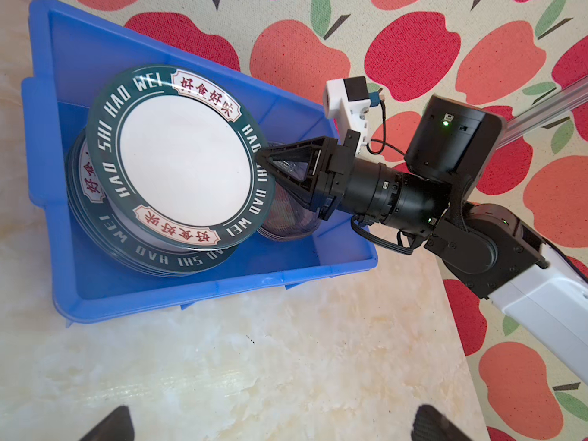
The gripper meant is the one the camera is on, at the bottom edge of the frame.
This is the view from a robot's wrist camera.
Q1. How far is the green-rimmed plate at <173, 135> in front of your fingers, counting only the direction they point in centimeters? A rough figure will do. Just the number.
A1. 25

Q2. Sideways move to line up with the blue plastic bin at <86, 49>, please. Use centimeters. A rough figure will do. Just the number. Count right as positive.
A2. -17

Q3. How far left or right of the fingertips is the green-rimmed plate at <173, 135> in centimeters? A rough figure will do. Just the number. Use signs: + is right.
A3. -10

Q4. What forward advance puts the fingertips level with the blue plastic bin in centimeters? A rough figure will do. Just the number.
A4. 25

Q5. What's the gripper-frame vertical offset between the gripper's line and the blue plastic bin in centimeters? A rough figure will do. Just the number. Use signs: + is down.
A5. -12

